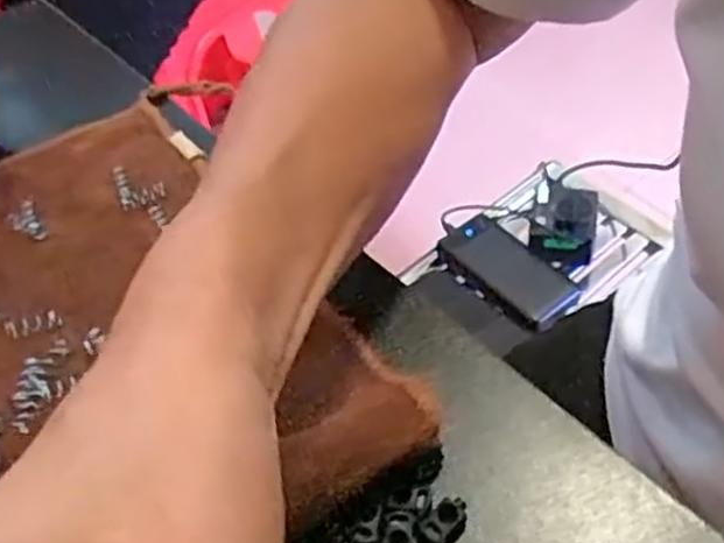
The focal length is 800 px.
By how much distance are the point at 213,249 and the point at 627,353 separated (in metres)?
0.27

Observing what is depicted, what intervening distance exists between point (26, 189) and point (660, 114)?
83.3 centimetres

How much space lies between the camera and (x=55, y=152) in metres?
0.38

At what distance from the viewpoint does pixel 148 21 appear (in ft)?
3.43

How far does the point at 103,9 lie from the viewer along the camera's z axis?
3.258 ft

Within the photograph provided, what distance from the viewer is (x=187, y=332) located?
0.17 metres

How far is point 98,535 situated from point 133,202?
0.23m

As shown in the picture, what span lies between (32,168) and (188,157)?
0.07 metres

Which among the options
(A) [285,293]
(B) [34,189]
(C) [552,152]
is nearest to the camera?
(A) [285,293]

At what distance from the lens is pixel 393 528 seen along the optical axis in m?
0.24

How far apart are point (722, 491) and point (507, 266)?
532 millimetres

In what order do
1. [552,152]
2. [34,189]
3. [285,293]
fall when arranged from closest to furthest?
[285,293] → [34,189] → [552,152]

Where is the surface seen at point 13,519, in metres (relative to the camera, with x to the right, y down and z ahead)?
(-0.056, 0.040, 0.138)

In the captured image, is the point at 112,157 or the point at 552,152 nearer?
the point at 112,157

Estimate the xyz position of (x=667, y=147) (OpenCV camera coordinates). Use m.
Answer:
(0.395, -0.161, 0.999)

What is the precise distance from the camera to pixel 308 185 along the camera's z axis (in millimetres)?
223

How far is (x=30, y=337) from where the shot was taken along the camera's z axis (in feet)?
1.00

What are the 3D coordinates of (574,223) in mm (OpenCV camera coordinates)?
(228, -52, 841)

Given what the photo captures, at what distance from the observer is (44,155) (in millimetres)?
375

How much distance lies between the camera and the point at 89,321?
31.3 centimetres

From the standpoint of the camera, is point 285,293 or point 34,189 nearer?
point 285,293
